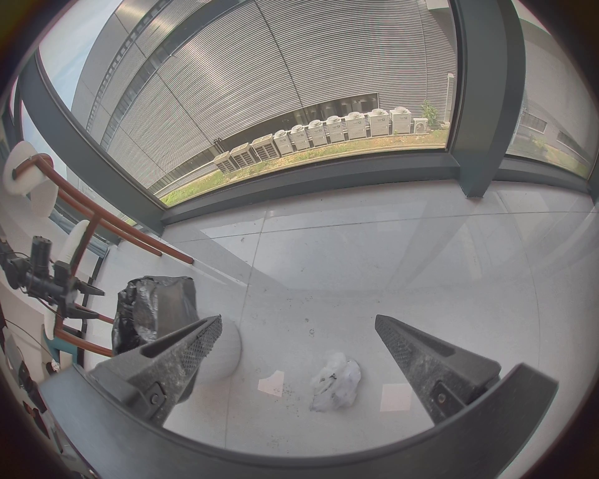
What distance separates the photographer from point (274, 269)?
1.439 ft

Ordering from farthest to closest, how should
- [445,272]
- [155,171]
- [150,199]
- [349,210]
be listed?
[150,199], [155,171], [349,210], [445,272]

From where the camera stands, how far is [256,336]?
0.361 metres

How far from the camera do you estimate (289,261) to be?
435 millimetres

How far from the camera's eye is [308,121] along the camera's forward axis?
411mm

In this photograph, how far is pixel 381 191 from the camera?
0.444m

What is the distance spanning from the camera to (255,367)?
0.320 m

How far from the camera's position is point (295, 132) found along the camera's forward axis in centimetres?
44.5

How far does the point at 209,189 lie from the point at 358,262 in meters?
0.724

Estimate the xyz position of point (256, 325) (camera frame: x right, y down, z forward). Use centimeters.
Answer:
(-10.7, 21.5, 37.5)

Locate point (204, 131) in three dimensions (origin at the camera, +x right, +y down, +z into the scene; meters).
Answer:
(-0.322, -0.374, 0.440)

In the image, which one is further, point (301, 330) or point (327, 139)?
point (327, 139)

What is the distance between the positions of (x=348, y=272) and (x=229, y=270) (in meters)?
0.361

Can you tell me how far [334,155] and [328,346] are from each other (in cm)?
54.8

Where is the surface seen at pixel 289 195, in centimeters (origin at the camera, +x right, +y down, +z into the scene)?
(-3.4, -15.8, 55.9)

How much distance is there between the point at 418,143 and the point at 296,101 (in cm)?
39.3

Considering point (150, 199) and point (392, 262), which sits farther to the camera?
point (150, 199)

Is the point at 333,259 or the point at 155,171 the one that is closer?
the point at 333,259

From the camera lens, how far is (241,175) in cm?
61.9

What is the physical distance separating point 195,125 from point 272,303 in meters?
0.616

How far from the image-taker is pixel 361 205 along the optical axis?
0.443 m

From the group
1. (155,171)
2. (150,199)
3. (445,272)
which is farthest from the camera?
(150,199)

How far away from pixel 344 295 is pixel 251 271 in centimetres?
26.9
